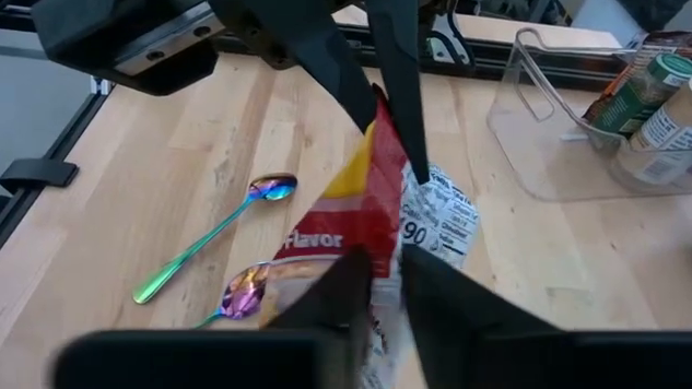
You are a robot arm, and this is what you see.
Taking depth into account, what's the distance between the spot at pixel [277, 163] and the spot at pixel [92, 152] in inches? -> Approximately 7.3 inches.
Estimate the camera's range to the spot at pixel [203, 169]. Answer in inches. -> The spot at pixel [203, 169] sits about 14.0 inches away.
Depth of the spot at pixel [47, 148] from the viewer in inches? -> Depth: 13.9 inches.
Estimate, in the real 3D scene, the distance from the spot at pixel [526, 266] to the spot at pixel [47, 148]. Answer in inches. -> Somewhere around 19.0 inches.
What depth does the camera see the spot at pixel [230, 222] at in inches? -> About 12.7 inches.
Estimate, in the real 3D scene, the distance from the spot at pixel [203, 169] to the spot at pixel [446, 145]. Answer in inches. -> I get 10.5 inches.
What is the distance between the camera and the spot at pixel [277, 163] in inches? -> Close to 14.6 inches.
